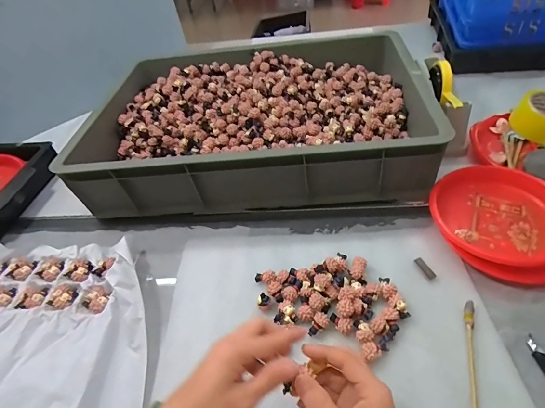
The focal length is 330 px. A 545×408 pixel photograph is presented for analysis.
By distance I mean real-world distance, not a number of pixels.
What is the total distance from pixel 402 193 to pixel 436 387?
294 millimetres

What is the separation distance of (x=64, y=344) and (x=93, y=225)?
0.797 feet

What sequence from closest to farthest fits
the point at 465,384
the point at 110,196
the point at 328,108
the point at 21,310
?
the point at 465,384, the point at 21,310, the point at 110,196, the point at 328,108

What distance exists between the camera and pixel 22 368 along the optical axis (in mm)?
409

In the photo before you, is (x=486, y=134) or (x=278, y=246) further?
(x=486, y=134)

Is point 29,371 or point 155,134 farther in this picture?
point 155,134

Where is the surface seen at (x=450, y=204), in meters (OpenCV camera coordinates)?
(0.274, 0.001, 0.488)

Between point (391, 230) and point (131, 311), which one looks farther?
point (391, 230)

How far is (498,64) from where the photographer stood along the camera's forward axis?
2.497ft

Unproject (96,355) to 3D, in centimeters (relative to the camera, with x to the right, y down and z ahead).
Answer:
(-21.1, 18.4, 41.5)

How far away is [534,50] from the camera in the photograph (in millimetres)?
729

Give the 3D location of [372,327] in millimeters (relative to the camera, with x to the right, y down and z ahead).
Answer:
(119, 147, 383)

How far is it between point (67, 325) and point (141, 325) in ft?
0.315

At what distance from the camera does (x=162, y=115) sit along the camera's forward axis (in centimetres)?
69.0

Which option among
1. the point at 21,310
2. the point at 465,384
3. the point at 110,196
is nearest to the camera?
the point at 465,384

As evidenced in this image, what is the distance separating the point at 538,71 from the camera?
0.742m

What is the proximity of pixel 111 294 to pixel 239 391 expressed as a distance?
28.7 cm

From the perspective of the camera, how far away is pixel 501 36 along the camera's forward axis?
28.49 inches

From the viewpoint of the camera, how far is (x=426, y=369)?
35.2cm

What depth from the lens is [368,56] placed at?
2.462 ft

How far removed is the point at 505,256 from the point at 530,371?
0.137 m

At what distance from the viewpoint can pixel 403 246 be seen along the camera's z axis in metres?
0.473

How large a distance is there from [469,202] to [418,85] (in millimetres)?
220
